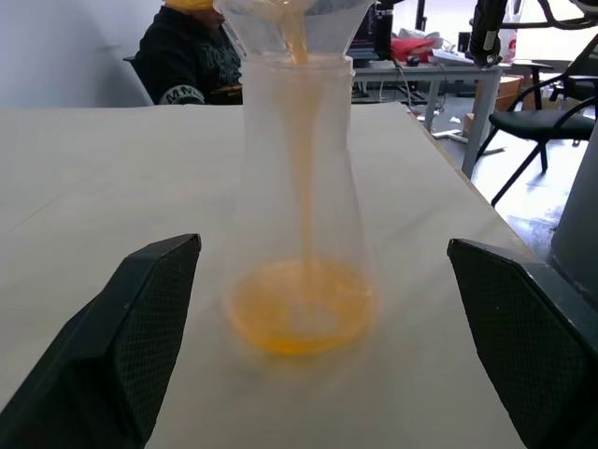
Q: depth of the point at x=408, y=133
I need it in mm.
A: Around 517 mm
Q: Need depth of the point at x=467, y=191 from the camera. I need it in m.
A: Around 0.361 m
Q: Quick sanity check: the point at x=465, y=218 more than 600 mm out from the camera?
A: No
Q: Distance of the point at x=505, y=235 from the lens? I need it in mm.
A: Around 291 mm
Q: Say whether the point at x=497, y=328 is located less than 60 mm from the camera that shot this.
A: No
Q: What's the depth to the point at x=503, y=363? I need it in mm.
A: Around 75 mm
